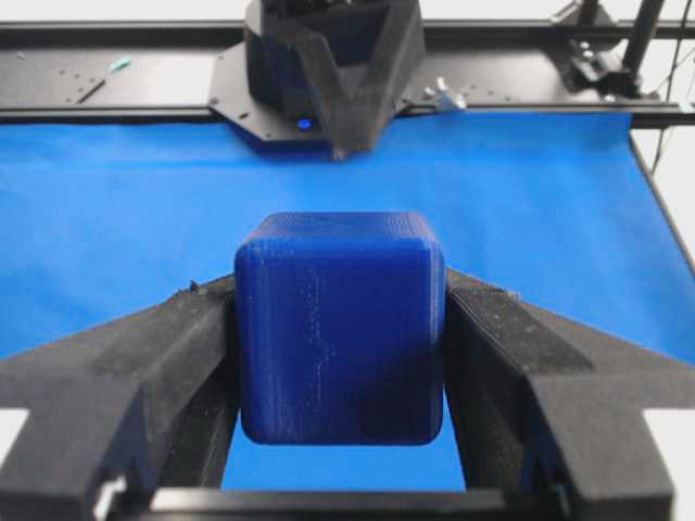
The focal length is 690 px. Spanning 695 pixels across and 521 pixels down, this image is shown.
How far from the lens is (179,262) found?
0.558m

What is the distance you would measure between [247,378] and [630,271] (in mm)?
496

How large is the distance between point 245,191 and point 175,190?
0.063 metres

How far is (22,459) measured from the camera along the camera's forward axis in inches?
3.50

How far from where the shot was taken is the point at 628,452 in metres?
0.084

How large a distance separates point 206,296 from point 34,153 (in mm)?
577

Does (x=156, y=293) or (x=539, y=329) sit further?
(x=156, y=293)

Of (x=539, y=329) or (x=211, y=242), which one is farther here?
(x=211, y=242)

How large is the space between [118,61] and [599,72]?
52.0 centimetres

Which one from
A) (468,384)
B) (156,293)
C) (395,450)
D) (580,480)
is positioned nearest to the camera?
(580,480)

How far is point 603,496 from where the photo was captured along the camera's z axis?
0.078 meters

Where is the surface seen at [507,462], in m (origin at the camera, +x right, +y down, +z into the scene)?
(0.031, 0.037, 0.123)

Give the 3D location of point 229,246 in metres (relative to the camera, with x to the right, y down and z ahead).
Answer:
(-0.087, -0.008, 0.569)

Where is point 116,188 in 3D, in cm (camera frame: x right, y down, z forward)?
(-19.4, -6.0, 61.3)

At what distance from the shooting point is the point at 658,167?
0.645 meters

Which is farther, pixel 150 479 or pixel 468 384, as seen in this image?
pixel 468 384

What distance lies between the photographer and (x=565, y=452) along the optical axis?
3.33 inches

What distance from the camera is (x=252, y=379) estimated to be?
0.433 feet

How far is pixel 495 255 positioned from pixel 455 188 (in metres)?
0.083

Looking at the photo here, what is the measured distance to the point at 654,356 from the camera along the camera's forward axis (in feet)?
0.324

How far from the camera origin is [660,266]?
1.847 ft

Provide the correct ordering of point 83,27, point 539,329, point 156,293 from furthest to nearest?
point 83,27 → point 156,293 → point 539,329

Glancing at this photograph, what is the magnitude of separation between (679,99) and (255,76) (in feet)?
1.432
